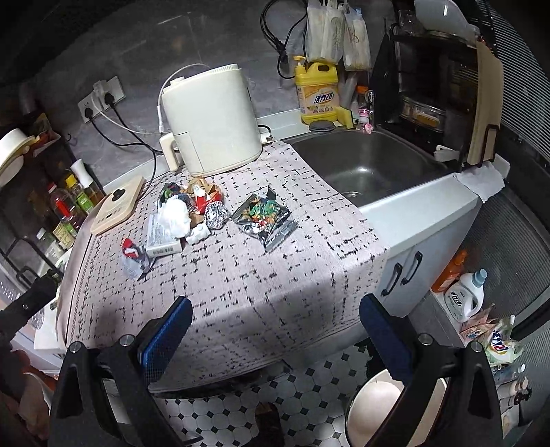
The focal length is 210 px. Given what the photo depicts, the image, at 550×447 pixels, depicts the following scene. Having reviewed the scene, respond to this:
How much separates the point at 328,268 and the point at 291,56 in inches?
25.43

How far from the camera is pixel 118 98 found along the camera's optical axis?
1.342 ft

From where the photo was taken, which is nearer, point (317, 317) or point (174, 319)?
point (174, 319)

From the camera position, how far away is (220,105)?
1.221 feet

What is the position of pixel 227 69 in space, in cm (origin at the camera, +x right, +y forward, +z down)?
(-9.9, 32.9, -34.2)

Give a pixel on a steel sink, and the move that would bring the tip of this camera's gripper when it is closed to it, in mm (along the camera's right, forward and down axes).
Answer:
[364,165], offset (295, 497, -267)

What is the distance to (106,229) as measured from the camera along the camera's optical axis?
45.3 cm

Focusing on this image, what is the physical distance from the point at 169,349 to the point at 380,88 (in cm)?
78.6

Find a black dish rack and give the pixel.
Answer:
[440,86]

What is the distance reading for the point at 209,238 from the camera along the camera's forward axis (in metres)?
0.351

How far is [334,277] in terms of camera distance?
0.873ft

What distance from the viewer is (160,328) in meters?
0.078

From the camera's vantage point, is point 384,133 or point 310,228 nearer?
point 310,228

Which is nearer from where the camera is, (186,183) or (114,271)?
(114,271)

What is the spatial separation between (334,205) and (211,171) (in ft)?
1.002

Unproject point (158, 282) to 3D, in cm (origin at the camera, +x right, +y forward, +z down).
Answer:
(-19.1, 30.4, 7.7)

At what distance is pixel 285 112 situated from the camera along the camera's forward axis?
2.089 ft

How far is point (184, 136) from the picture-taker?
408 millimetres

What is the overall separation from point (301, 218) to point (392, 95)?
22.87 inches
